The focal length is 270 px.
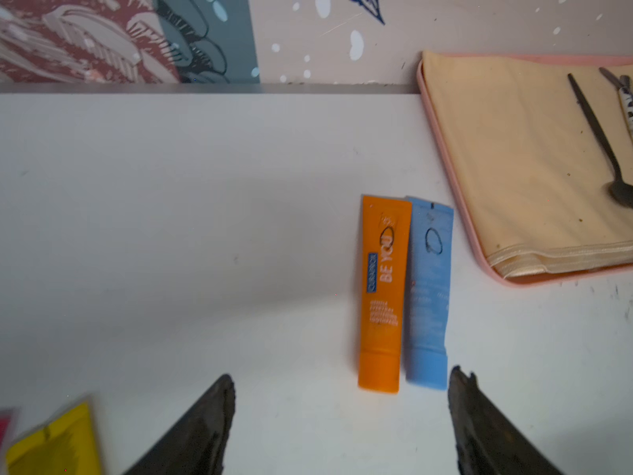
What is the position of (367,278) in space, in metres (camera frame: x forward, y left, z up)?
(0.204, -0.041, -0.030)

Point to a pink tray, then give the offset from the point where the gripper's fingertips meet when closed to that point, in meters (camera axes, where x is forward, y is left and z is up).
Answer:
(537,280), offset (0.126, -0.189, 0.013)

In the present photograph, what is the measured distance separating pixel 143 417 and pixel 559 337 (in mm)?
328

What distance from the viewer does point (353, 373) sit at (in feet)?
0.657

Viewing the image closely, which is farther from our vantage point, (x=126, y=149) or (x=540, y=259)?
(x=126, y=149)

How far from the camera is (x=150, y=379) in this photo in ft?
0.637

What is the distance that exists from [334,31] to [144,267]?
0.286 m

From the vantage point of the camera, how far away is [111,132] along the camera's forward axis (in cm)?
26.4

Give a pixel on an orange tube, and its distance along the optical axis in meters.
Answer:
(383,287), 0.198 meters

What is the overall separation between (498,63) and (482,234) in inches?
9.28

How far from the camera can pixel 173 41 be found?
28.5 cm

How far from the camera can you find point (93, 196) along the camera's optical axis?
24.0cm

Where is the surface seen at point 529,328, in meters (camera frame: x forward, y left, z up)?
(0.216, -0.185, -0.074)

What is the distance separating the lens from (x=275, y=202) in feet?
0.803

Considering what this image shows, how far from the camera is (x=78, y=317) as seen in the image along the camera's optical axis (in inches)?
8.12

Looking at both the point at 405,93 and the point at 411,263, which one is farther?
the point at 405,93

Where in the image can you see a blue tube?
[428, 287]

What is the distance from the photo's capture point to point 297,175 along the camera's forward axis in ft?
0.839

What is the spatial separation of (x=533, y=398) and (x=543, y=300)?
0.079 meters

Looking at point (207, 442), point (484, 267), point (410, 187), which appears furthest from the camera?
point (410, 187)
